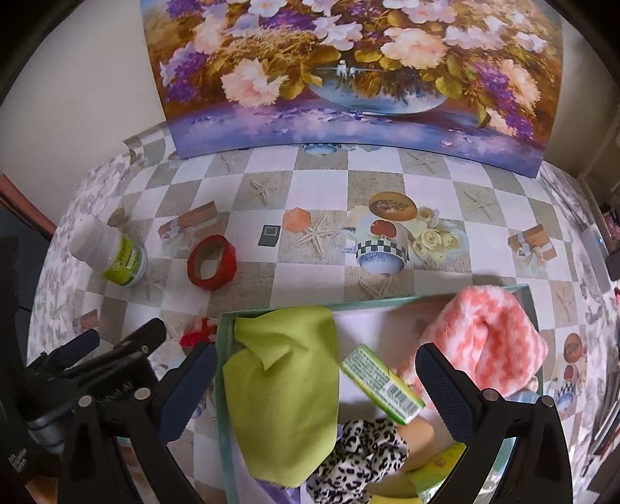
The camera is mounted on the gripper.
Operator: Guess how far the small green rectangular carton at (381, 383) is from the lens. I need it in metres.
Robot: 0.136 metres
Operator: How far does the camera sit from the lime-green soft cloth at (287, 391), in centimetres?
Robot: 15.7 centimetres
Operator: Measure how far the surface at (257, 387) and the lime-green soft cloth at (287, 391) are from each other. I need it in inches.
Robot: 1.0 inches
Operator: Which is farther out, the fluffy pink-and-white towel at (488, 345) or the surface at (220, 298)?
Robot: the surface at (220, 298)
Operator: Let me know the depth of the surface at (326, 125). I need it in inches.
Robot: 10.4 inches
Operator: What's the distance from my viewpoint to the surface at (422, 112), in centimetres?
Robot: 22.4 centimetres
